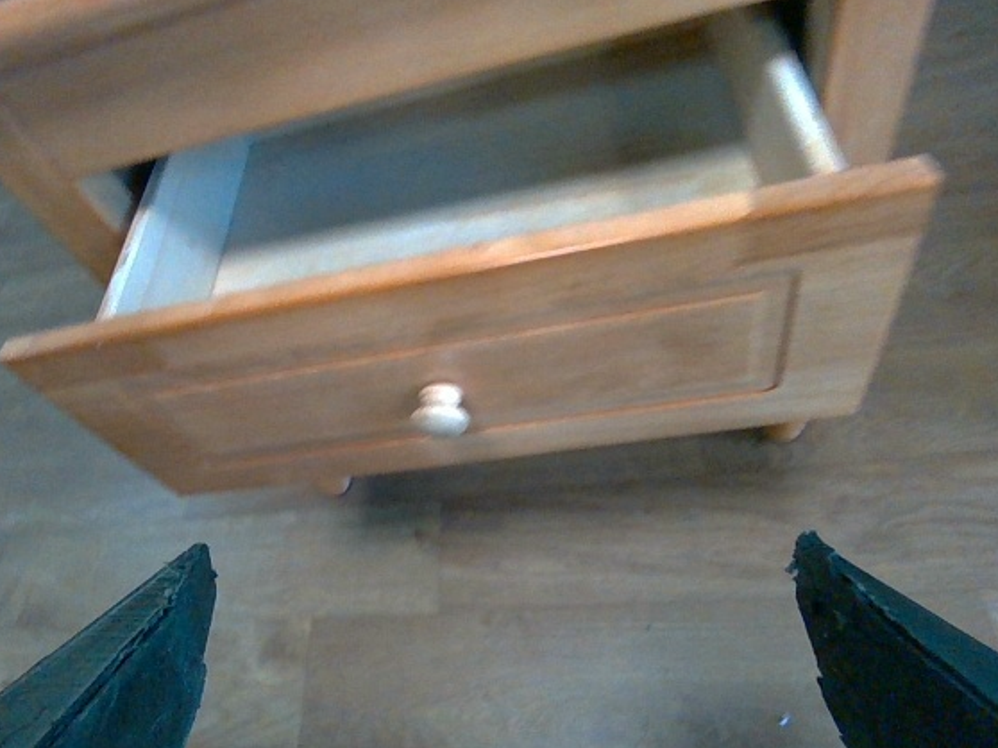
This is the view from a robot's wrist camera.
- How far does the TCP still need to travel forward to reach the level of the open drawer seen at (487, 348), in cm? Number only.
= 19.8
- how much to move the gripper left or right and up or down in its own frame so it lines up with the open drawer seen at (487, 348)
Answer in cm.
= 1.4 right, 6.2 down
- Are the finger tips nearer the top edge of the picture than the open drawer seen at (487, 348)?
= no
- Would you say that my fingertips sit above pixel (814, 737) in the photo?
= yes
